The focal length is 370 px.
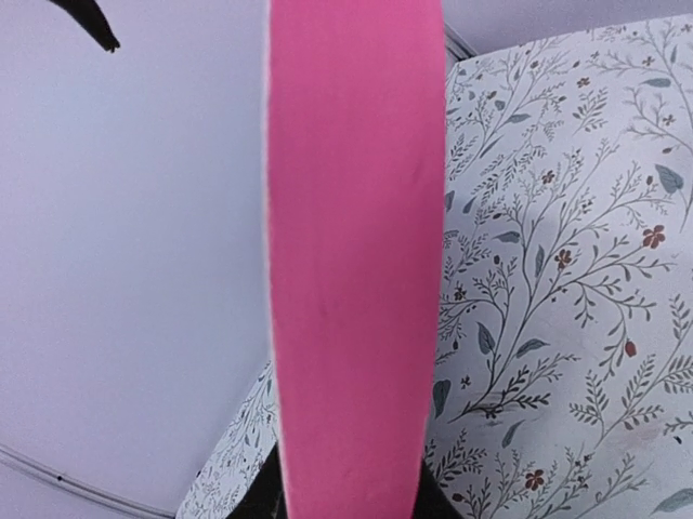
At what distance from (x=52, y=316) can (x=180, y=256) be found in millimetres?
269

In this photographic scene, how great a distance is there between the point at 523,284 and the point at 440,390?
11.2cm

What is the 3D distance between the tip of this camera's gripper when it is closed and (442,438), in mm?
205

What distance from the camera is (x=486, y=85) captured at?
1.520ft

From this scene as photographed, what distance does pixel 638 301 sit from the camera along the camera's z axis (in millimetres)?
184

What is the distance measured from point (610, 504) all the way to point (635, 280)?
0.142 m

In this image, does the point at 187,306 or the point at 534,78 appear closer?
the point at 534,78

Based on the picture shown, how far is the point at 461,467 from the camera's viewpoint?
23.0 centimetres

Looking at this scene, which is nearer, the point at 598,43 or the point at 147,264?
the point at 598,43

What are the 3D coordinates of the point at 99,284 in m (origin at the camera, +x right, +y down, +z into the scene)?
(-0.402, 0.050, 0.516)

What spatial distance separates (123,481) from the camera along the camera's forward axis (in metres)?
0.605

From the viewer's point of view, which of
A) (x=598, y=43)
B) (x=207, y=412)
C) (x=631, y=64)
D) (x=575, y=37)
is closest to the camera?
(x=631, y=64)

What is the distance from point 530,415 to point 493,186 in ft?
0.772

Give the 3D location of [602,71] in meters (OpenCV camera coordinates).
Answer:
(0.267, -0.189, 0.284)

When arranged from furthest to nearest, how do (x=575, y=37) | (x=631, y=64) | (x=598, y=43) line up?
(x=575, y=37) > (x=598, y=43) > (x=631, y=64)

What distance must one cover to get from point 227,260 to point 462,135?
402 mm

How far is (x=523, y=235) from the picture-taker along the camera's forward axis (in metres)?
0.298

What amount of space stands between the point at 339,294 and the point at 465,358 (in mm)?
271

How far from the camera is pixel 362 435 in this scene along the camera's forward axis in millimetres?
53

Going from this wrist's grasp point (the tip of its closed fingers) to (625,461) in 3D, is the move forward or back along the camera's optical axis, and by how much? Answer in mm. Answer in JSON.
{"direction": "forward", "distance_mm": 50}

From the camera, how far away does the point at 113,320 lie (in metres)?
0.537

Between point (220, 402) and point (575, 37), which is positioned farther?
point (220, 402)

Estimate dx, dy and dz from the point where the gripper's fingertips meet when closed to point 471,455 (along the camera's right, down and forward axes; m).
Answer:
(0.093, 0.095, 0.136)

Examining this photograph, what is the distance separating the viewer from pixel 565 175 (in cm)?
28.2

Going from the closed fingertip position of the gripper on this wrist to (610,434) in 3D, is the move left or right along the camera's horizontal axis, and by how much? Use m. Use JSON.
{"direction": "right", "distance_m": 0.157}

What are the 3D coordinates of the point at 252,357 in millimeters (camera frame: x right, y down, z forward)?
(-162, 184, 629)

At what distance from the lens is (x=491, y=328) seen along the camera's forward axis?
0.921 feet
